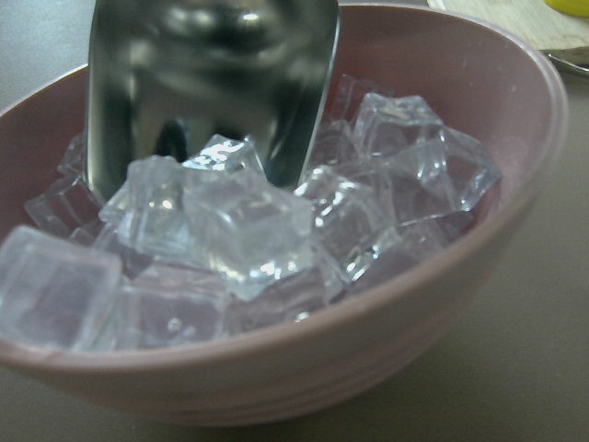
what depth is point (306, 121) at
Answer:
18.3 cm
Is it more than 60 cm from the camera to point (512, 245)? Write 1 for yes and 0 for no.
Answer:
0
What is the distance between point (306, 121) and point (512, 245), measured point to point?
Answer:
14.0 cm
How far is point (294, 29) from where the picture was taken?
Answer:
18.0 cm
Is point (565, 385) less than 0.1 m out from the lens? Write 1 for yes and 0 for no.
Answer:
0
